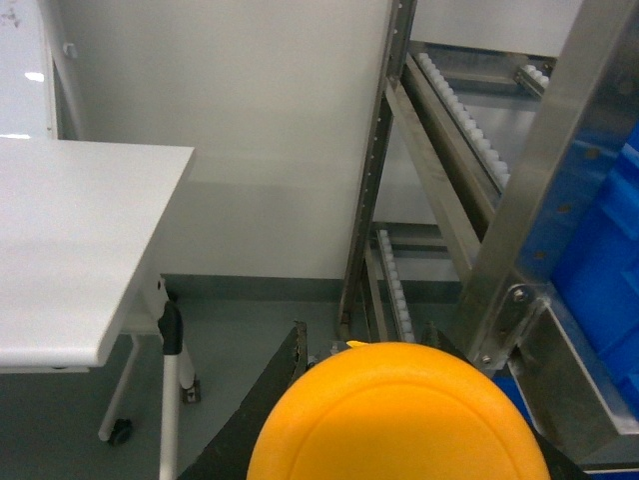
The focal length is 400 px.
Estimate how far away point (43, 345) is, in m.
0.39
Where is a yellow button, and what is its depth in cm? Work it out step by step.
Location: (399, 415)
Edge pixels: (272, 410), (517, 410)
Span in pixels = 517 - 272 = 245 px
Real span ≈ 4.2 cm
Distance = focal length * real span / span in pixels = 400 * 4.2 / 245 = 6.9 cm
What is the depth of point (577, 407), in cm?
35.0
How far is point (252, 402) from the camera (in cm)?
7.0
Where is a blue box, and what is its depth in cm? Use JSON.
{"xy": [599, 270], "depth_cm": 37.0}
